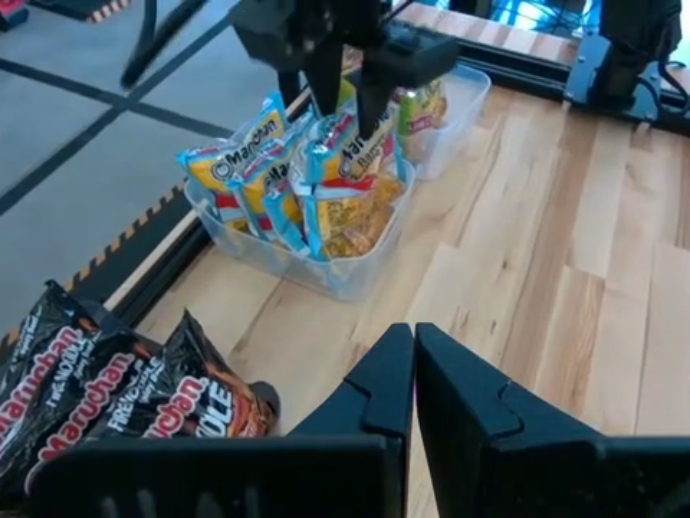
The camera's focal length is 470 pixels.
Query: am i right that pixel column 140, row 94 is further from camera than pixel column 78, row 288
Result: Yes
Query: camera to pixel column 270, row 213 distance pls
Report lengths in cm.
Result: Around 42.4 cm
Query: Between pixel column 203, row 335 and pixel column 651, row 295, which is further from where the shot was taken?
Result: Pixel column 651, row 295
